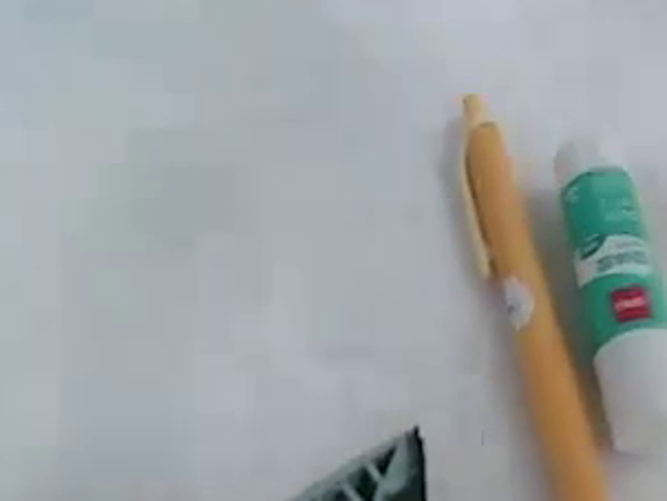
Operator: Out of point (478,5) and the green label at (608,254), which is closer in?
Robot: the green label at (608,254)
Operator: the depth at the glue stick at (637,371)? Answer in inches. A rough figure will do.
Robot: 10 in
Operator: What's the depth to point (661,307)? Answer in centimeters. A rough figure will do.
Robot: 26 cm
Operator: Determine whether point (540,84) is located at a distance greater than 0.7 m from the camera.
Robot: no
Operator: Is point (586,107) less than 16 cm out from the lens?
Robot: no
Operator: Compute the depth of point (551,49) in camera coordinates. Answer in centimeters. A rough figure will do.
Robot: 34 cm
